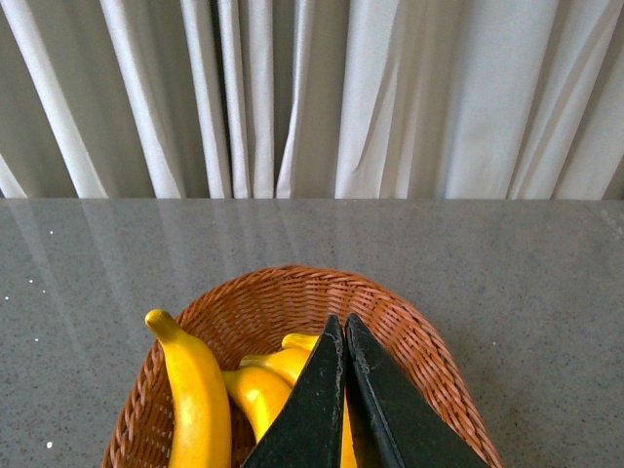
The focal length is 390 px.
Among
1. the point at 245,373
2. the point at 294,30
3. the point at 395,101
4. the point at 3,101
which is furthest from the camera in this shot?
the point at 3,101

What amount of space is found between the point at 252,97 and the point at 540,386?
50.3 centimetres

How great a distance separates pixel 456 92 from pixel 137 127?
1.598ft

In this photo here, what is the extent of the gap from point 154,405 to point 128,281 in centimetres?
24.0

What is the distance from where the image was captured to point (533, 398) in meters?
0.343

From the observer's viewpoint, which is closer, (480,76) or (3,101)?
(480,76)

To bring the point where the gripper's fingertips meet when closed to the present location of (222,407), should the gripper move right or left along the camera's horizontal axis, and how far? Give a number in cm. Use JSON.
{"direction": "left", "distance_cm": 7.3}

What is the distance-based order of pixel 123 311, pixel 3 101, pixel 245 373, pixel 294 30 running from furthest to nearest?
pixel 3 101, pixel 294 30, pixel 123 311, pixel 245 373

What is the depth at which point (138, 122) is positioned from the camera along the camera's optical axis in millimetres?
596

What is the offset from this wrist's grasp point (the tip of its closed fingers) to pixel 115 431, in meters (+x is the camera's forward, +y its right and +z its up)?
(0.155, -0.139, -0.106)

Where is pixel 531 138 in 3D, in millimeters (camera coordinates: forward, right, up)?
(581, 332, 151)

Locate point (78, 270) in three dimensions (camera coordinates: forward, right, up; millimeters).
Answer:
(503, -305, -42)

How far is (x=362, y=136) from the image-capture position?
0.577 m

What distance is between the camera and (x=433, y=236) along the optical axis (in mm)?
563

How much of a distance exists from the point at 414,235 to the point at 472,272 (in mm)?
103

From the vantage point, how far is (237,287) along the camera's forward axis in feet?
1.219

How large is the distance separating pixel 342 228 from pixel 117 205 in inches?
15.02

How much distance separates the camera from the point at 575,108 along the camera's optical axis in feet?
1.790

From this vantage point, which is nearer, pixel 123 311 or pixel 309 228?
pixel 123 311

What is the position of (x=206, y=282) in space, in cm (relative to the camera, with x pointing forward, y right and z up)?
(48.2, -13.2, -5.4)

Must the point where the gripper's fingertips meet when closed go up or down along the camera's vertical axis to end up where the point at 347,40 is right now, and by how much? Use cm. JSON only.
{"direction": "up", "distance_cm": 29.1}

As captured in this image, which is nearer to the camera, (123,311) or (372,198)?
(123,311)

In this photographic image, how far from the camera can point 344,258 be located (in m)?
0.521

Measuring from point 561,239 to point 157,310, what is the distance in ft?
1.793

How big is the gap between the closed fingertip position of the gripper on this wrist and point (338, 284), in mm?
284

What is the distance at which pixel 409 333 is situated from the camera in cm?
33.3

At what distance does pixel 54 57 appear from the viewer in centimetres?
54.2
